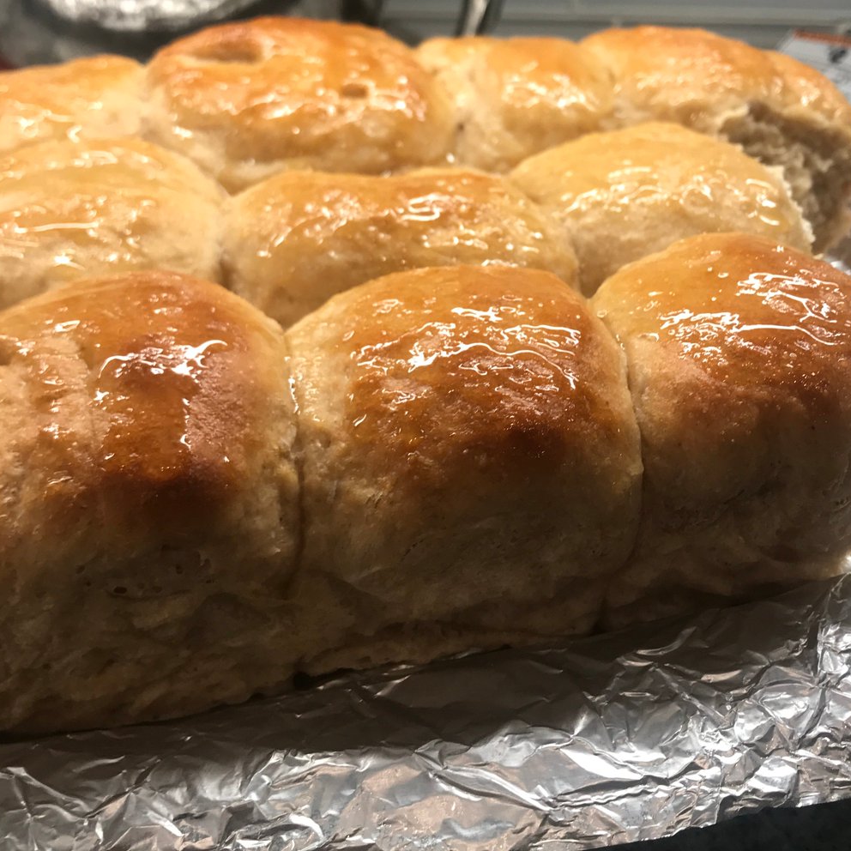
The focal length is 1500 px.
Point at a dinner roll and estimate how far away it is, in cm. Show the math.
Location: (461, 460)
Edge pixels: (445, 651), (473, 265)
Apparent span = sqrt((473 - 445)^2 + (651 - 265)^2) = 387 px
Physical span: about 7.0 cm
Depth = focal length * physical span / apparent span = 1500 * 7.0 / 387 = 27.1 cm
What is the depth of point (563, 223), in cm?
31.0
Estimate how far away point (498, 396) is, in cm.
26.9
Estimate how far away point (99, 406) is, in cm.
26.3
